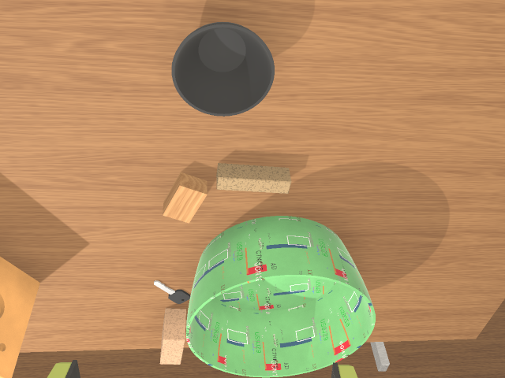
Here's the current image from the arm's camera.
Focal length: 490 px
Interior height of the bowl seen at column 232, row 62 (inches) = 1.5
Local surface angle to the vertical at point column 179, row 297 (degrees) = 89
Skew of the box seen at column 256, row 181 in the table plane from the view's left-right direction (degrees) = 8
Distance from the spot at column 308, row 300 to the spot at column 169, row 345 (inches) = 7.6
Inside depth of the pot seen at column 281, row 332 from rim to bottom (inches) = 3.5
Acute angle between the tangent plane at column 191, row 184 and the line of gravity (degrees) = 1
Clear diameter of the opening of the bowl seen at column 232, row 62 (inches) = 3.0
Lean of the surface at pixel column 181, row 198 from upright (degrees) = 90
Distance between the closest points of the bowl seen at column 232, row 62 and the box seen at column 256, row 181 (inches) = 3.3
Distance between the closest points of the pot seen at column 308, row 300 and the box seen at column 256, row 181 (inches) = 2.0
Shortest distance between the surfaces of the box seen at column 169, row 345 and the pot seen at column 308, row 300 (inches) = 1.5
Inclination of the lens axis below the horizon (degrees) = 47
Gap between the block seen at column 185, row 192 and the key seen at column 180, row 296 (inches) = 5.2
